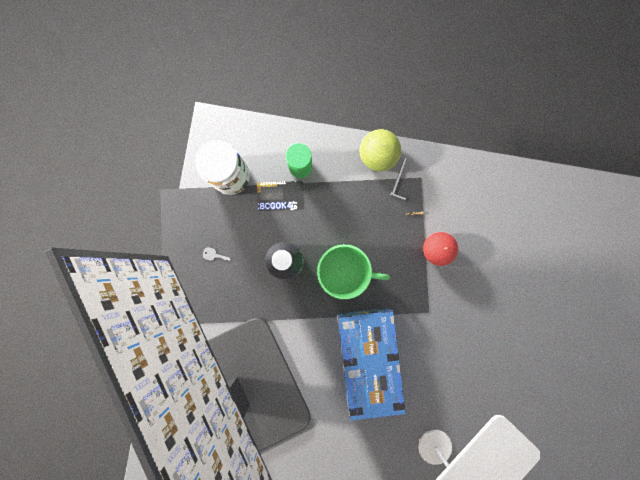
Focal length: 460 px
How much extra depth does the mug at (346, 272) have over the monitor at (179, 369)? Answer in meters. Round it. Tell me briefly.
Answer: Something like 0.29 meters.
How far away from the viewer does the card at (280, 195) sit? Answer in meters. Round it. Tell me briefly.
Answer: 0.86 meters.
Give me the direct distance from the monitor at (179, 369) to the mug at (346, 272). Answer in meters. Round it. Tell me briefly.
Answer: approx 0.38 meters
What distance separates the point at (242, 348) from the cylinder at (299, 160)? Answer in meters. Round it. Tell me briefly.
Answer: Around 0.35 meters.
